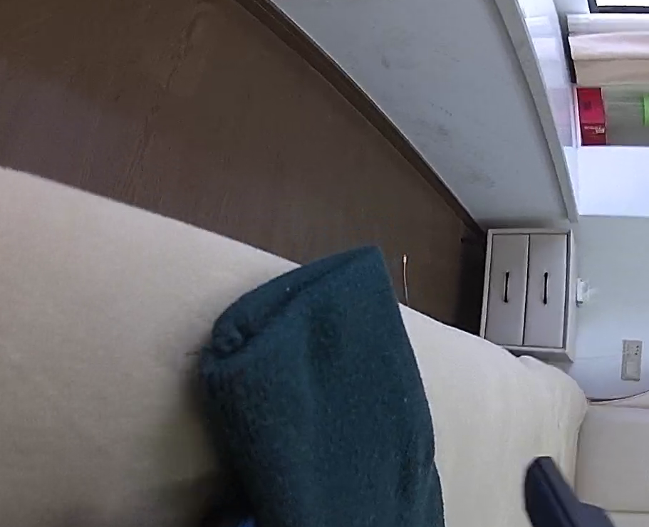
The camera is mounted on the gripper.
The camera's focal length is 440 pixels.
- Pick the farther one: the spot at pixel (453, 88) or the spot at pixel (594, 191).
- The spot at pixel (594, 191).
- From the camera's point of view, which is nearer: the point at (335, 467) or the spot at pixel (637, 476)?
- The point at (335, 467).
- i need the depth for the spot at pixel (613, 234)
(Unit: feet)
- Around 4.8 ft.
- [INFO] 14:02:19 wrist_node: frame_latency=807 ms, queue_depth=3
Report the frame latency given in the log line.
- The frame latency is 807 ms.
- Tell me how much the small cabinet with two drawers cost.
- Can't tell from the photo.
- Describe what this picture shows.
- A sideways view of a room shows a dark green fabric item on a cream-colored padded surface, with a brown floor, a small white two-drawer cabinet and a windowsill area beyond.
